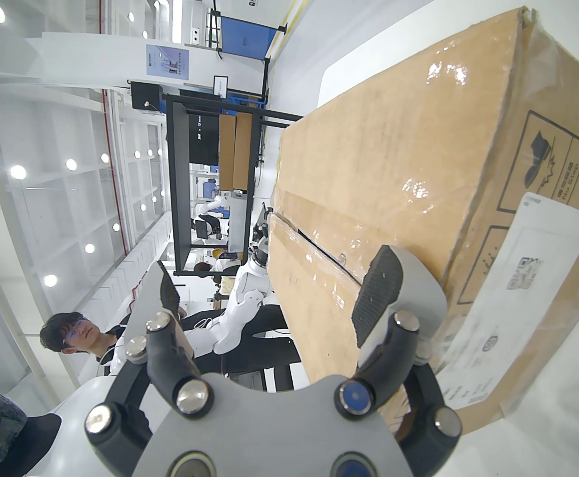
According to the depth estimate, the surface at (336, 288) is 17.2 cm from the camera.
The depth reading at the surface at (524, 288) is 9.7 cm.
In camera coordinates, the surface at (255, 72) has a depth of 335.7 cm.
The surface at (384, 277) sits 9.0 cm from the camera.
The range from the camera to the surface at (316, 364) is 20.1 cm.
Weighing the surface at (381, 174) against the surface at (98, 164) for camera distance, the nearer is the surface at (381, 174).
